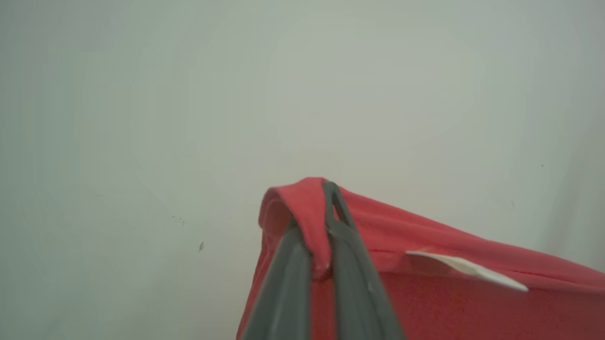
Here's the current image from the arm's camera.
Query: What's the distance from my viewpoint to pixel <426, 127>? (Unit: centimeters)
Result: Approximately 37.7 centimeters.
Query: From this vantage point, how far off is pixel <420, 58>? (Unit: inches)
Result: Approximately 16.1 inches.
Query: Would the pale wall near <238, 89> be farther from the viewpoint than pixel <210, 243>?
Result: Yes.
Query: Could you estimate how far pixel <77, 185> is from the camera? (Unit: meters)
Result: Approximately 0.238 meters.
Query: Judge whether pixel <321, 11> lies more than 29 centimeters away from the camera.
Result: Yes.
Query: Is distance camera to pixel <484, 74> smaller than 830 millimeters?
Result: Yes.
